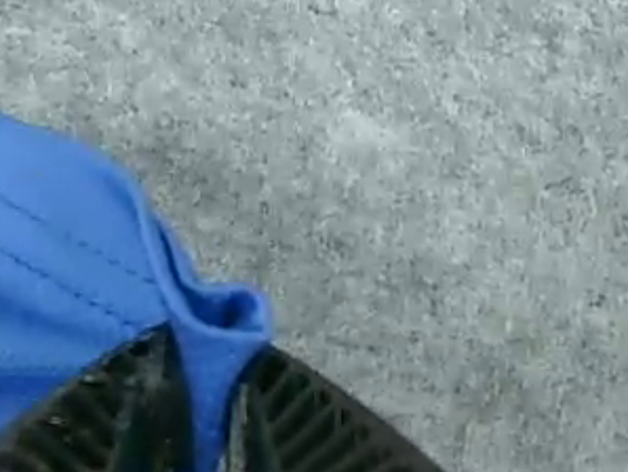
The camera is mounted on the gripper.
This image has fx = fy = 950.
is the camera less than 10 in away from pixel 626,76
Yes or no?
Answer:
yes
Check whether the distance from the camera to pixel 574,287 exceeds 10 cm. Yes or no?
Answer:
yes
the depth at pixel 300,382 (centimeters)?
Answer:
12.4
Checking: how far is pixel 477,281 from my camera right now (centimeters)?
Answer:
18.4
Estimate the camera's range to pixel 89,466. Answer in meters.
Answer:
0.105
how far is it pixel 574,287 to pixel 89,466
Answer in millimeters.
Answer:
113
